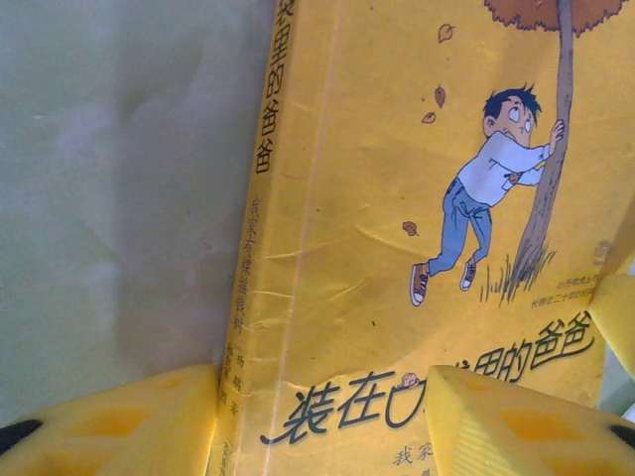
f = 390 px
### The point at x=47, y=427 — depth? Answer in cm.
6.3

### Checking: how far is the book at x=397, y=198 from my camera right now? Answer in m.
0.087

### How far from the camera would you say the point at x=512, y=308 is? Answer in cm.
11.5

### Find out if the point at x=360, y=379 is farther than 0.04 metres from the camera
Yes

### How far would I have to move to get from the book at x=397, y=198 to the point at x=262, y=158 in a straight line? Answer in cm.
3.1

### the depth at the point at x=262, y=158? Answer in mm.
79

